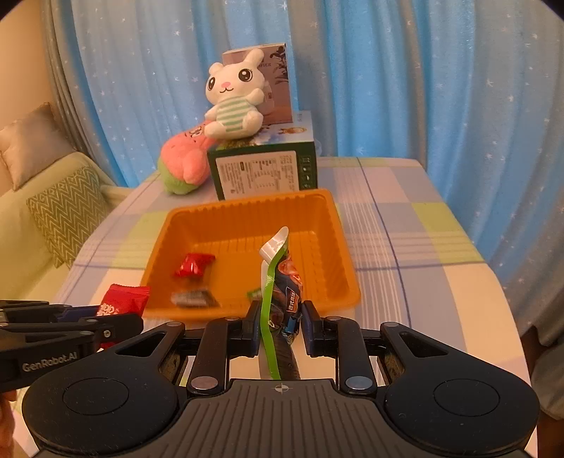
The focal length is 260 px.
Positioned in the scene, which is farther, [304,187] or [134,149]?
[134,149]

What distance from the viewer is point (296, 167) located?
469 mm

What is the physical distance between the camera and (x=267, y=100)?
0.509m

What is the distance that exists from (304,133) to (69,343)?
0.483 metres

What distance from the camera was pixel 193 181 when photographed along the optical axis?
0.529 m

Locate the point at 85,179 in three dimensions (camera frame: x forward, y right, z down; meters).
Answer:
(1.008, -0.968, -0.318)

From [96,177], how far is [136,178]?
9.31 inches

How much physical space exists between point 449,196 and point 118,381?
3.041 feet

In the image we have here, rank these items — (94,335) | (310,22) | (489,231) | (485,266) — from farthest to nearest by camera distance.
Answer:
(489,231) → (310,22) → (485,266) → (94,335)

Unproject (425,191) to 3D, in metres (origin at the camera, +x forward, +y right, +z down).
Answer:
(0.511, 0.317, -0.116)

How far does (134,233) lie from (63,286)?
0.679 ft

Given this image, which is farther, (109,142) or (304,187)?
(109,142)

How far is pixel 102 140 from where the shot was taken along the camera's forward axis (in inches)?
43.53

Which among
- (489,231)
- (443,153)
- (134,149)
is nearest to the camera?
(443,153)

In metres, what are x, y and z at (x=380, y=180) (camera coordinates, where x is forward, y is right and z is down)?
(0.555, 0.222, -0.141)

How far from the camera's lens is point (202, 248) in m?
0.442

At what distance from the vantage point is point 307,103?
0.624 m

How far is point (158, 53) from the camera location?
67.5 cm

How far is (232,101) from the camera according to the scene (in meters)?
0.433

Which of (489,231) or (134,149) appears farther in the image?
(134,149)

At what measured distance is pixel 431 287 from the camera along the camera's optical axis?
329 mm

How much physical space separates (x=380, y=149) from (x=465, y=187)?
11.86 inches

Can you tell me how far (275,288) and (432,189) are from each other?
1.742 ft
